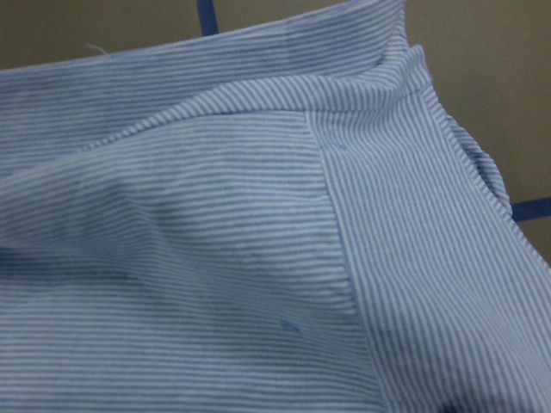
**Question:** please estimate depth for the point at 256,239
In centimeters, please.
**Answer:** I'd say 13.6 cm.

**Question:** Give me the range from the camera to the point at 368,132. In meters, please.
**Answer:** Maybe 0.171 m.

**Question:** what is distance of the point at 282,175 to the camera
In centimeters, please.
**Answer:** Close to 14.7 cm.

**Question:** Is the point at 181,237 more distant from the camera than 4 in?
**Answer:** yes

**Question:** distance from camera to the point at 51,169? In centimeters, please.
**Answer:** The point at 51,169 sits about 15.4 cm away.

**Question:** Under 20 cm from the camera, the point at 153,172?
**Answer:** yes

